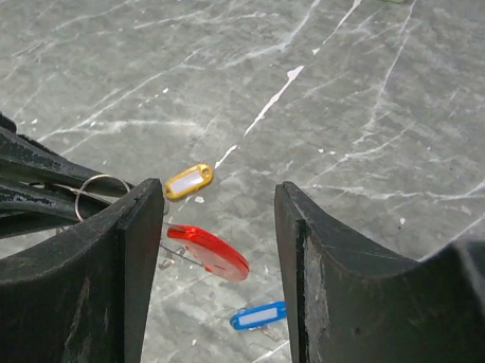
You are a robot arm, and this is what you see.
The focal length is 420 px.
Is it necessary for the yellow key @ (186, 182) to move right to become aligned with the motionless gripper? Yes.
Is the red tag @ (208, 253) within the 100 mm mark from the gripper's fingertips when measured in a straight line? Yes.
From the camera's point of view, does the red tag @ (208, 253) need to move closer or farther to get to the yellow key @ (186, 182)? farther
